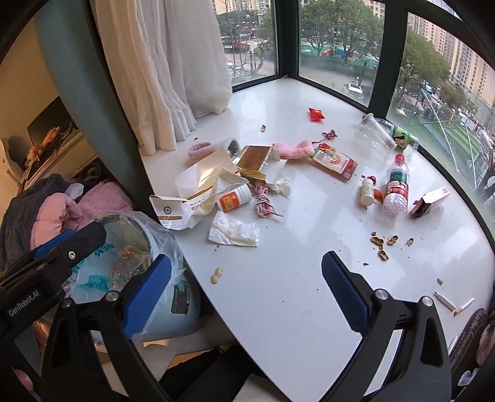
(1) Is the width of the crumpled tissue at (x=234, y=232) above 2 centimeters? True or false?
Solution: True
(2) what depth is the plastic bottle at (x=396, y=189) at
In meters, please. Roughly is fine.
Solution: Close to 0.32 meters.
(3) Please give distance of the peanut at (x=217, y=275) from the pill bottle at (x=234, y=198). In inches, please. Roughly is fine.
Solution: My estimate is 6 inches.
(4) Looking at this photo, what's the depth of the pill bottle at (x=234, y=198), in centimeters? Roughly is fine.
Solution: I'd say 37 centimeters.
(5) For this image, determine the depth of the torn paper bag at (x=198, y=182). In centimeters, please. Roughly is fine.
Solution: Close to 42 centimeters.
